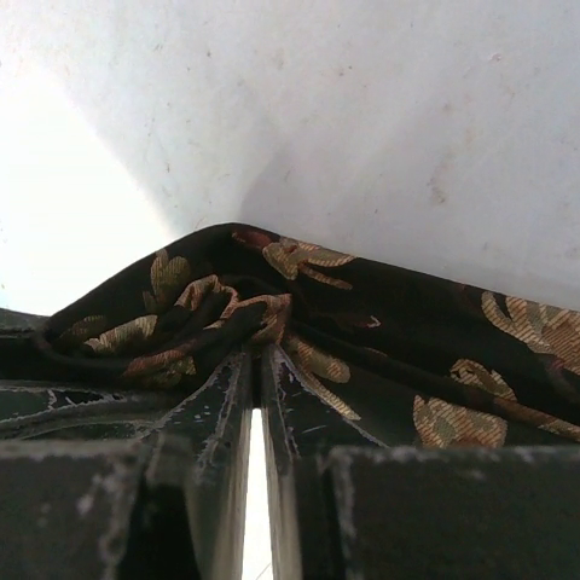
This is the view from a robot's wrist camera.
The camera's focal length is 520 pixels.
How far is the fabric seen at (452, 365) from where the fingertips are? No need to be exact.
About 54 mm from the fabric seen at (452, 365).
